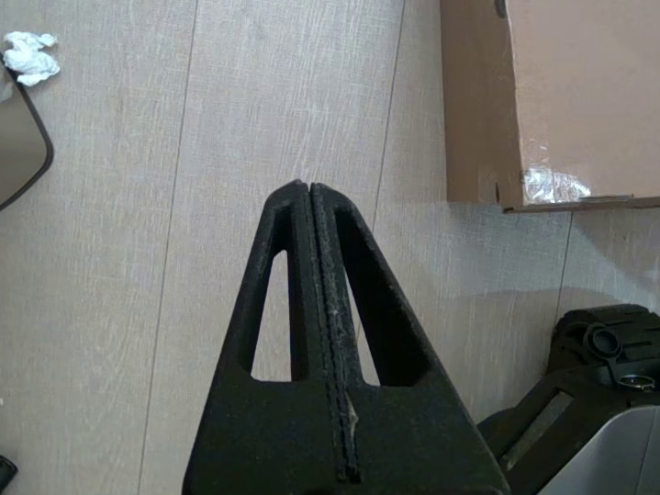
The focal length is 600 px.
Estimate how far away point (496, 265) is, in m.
0.648
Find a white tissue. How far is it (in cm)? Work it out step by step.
Location: (25, 59)
Opposite edges: (31, 33), (31, 85)
Size in the image = 85 − 33 = 52 px
Real size ≈ 5.3 cm
Distance from the camera = focal length × real size ÷ size in the image = 600 × 5.3 ÷ 52 = 61.2 cm
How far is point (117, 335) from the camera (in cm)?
65.8
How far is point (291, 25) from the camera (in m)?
0.623
